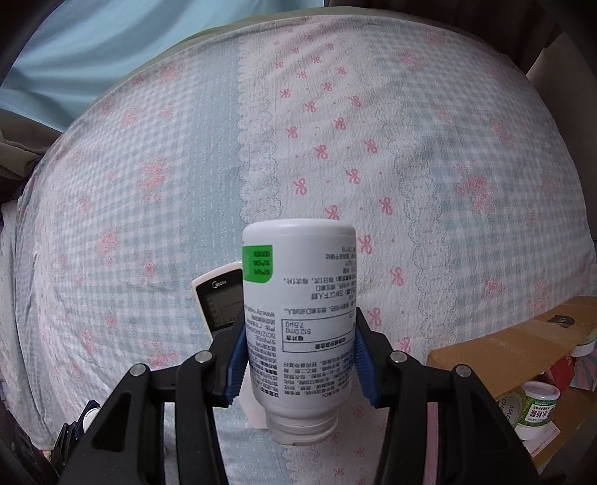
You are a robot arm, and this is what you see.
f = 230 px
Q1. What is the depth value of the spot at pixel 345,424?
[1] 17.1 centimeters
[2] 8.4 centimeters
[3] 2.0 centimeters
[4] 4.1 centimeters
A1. 1

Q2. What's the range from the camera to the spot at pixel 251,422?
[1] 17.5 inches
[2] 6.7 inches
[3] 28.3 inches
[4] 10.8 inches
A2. 2

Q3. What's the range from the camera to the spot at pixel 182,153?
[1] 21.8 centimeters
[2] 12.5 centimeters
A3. 1

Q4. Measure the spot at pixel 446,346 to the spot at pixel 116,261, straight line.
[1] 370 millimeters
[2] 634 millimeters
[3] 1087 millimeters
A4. 1

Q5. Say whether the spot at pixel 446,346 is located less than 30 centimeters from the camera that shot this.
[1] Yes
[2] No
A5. 1

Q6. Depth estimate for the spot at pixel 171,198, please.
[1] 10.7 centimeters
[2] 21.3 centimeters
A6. 2

